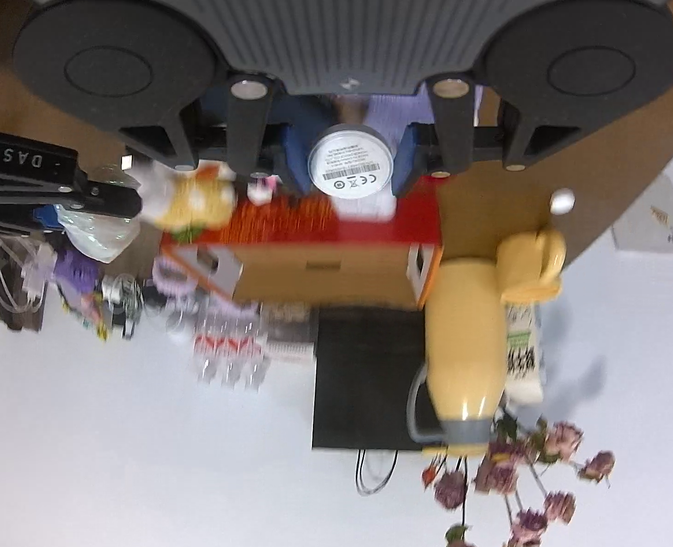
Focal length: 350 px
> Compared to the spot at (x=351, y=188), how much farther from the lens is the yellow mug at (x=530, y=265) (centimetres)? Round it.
27
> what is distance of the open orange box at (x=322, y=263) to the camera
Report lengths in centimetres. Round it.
58
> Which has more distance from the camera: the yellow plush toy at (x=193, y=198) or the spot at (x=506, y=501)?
spot at (x=506, y=501)
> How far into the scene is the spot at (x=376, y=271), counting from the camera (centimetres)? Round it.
58
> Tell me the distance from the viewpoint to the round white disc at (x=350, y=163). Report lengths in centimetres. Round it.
14
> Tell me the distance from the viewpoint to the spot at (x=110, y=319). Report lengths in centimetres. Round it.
84
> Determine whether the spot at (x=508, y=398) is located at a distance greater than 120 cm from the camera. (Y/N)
N
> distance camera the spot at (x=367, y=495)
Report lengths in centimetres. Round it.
65
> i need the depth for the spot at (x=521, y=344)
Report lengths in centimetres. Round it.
56
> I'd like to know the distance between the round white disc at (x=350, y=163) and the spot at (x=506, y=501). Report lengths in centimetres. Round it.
81
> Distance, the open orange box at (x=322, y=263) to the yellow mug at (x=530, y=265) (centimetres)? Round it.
33
